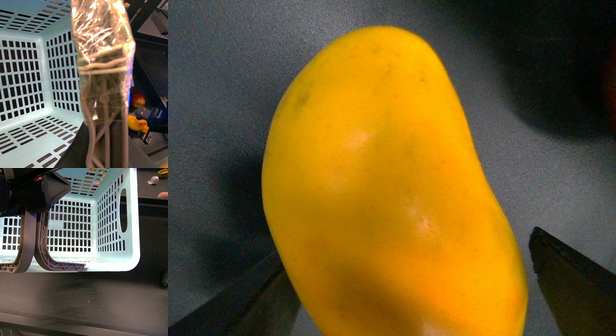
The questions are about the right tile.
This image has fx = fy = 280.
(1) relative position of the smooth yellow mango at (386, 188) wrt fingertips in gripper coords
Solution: left by 0.4 in; up by 1.4 in; back by 1.0 in
